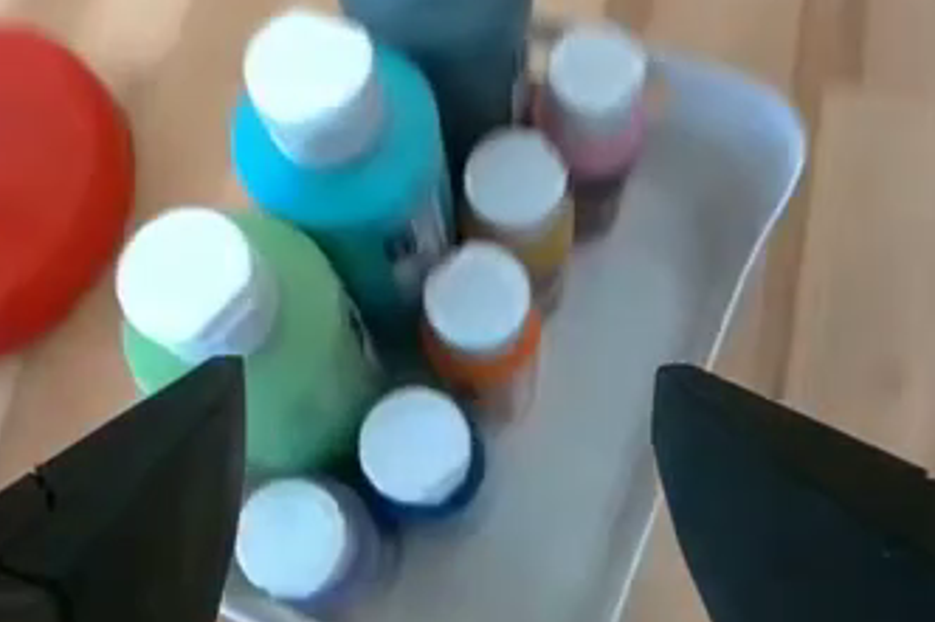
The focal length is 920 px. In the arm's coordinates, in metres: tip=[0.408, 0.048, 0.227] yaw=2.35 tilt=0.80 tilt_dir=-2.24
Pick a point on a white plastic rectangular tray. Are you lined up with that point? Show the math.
White plastic rectangular tray: at (702, 257)
Going straight down, the gripper lands at: (482, 575)
Error right in the picture: about 0.084 m
Error up in the picture: about 0.105 m
Picture right, in the arm's axes = (cos(yaw), sin(yaw)) = (cos(2.35), sin(2.35)) = (-0.703, 0.711)
Picture up, in the arm's axes = (-sin(yaw), cos(yaw)) = (-0.711, -0.703)
Move = error right * picture right + error up * picture up = 0.084 * (-0.703, 0.711) + 0.105 * (-0.711, -0.703) = (-0.134, -0.014) m
Target = tip + move = (0.408, 0.048) + (-0.134, -0.014) = (0.274, 0.034) m
Distance to move = sqrt((-0.134)^2 + (-0.014)^2) = 0.135 m
Lined up (within 0.02 m)? 0.135 >= 0.02, so no
